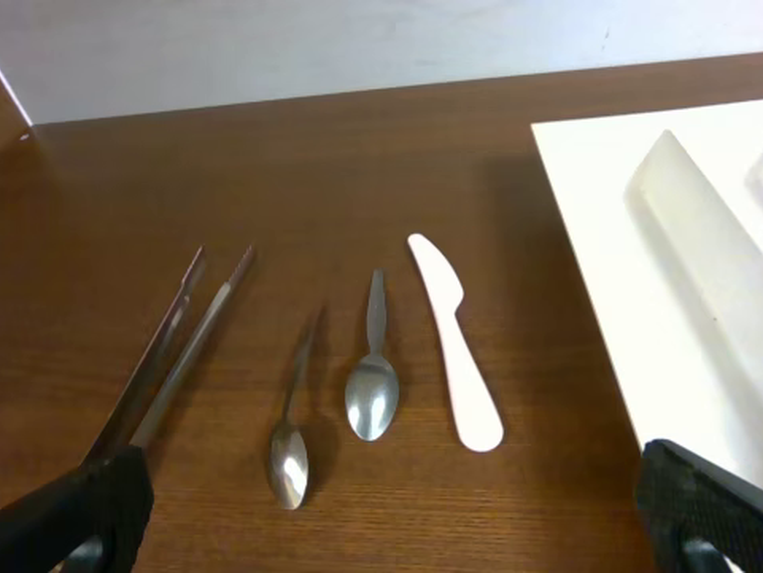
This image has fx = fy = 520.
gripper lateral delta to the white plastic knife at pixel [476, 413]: 4cm right
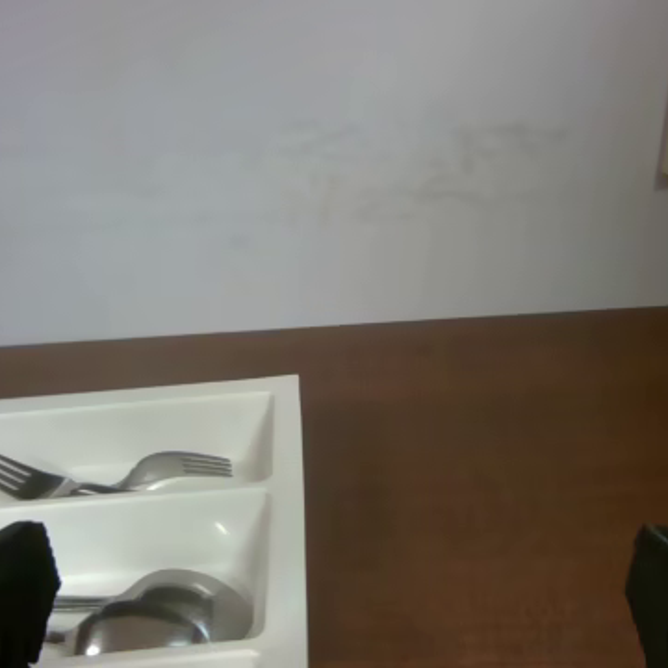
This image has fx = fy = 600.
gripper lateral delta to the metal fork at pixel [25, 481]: 21cm left
